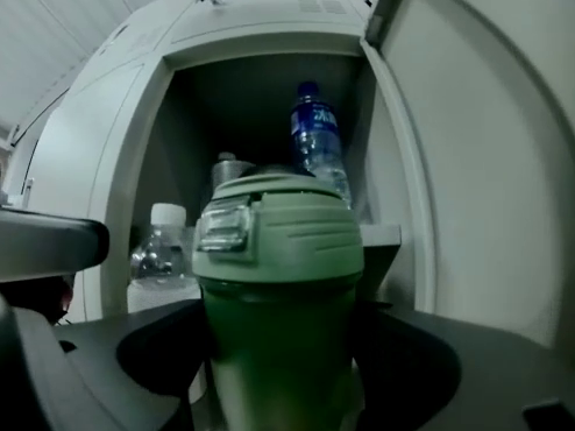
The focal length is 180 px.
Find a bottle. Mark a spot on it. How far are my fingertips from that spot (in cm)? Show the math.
Where the fingertips would meet: pixel (268, 300), depth ≈ 10.7 cm
Bottle: pixel (317, 143), depth ≈ 19.7 cm
Forward = object depth − fingertip depth = 19.7 − 10.7 = 9.0 cm
Right of the fingertips ≈ 5.1 cm
Down from the fingertips ≈ -14.1 cm
Straight-line distance = √(forward² + right² + down²) = √(9.0² + 5.1² + (-14.1)²) = 17.5 cm
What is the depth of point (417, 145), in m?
0.105
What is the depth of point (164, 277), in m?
0.112
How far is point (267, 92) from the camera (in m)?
0.251
